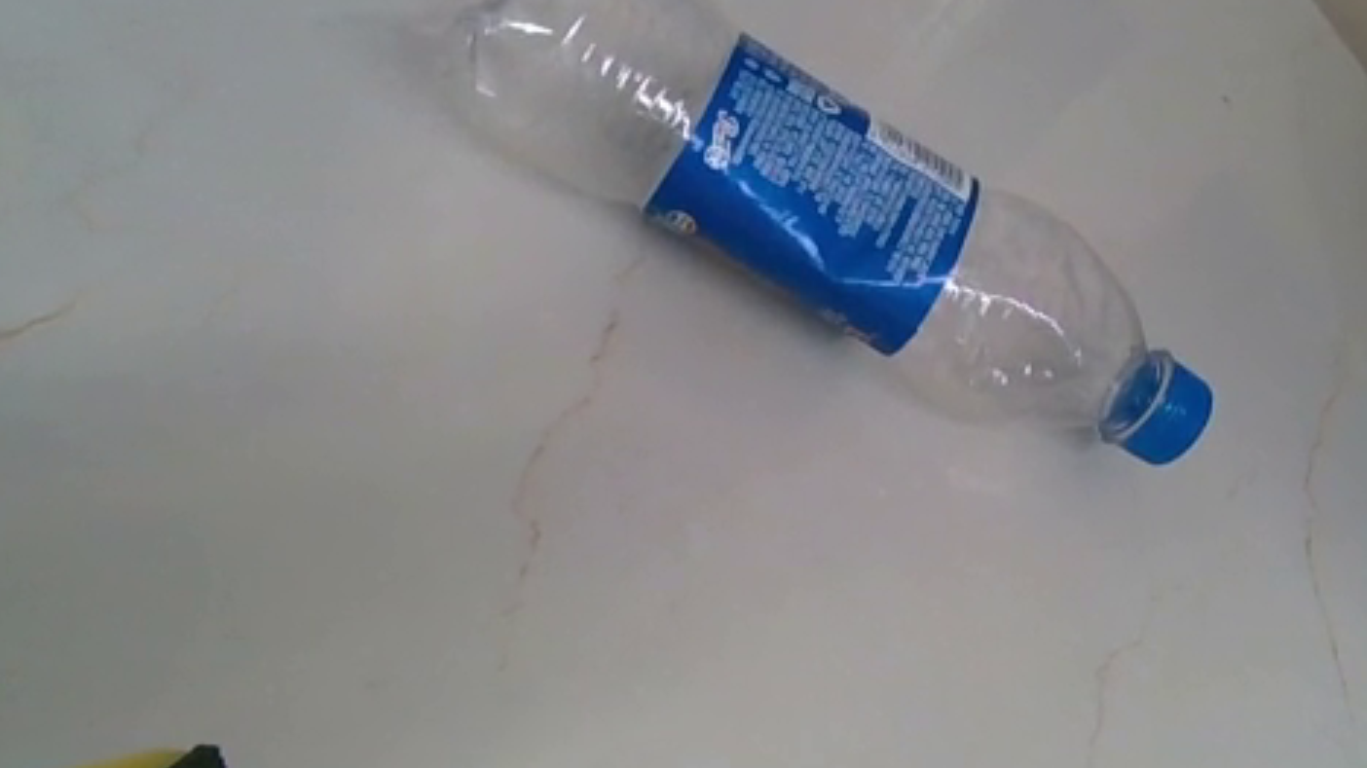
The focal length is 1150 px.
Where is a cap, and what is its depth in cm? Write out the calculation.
Position in the image: (1169, 401)
Edge pixels: (1135, 453), (1190, 370)
Size in the image = √((1190 − 1135)² + (453 − 370)²) = 100 px
True size ≈ 2.9 cm
Distance from the camera = focal length × true size / size in the image = 1150 × 2.9 / 100 = 33.4 cm
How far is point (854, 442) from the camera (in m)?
0.317
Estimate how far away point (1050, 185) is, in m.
0.424
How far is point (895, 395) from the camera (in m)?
0.334
